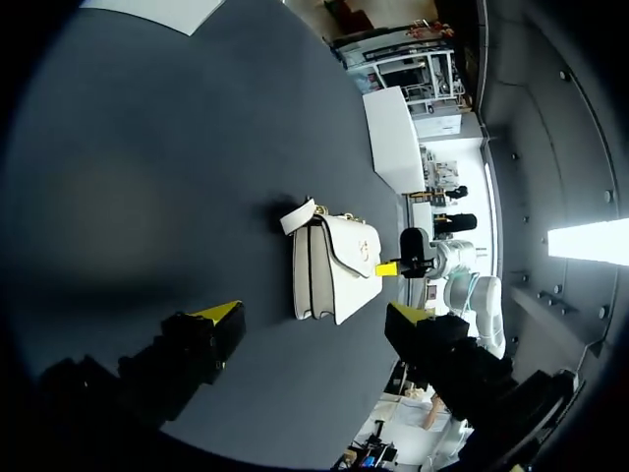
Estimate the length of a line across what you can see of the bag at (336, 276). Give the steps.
True size ≈ 13.9 cm
Endpoints: (326, 211), (344, 320)
Size in pixels = sqrt((344 - 326)^2 + (320 - 211)^2) = 110 px
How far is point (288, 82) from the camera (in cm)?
27.4
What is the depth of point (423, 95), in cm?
296.5
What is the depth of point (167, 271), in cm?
13.6
